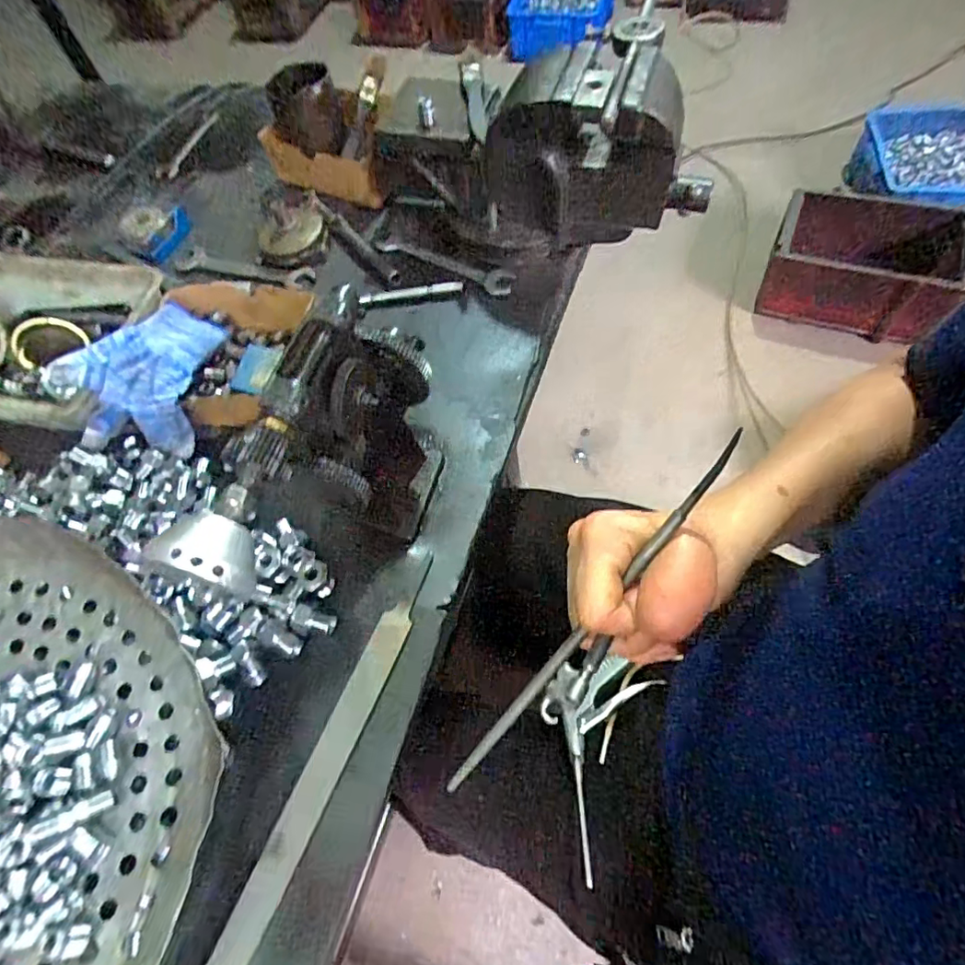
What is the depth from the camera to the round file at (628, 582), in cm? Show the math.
Opposite edges: (738, 442), (447, 792)
True size across the view ≈ 22.0 cm
Size in pixels = √((738 − 447)² + (792 − 442)²) = 455 px
Focal length ≈ 560 px
Depth = focal length × true size ÷ size in pixels = 560 × 22.0 ÷ 455 = 27.1 cm
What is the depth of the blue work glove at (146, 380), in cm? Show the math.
Opposite edges: (42, 381), (227, 332)
True size across the view ≈ 17.4 cm
Size in pixels = √((227 − 42)² + (381 − 332)²) = 191 px
Depth = focal length × true size ÷ size in pixels = 560 × 17.4 ÷ 191 = 51.0 cm
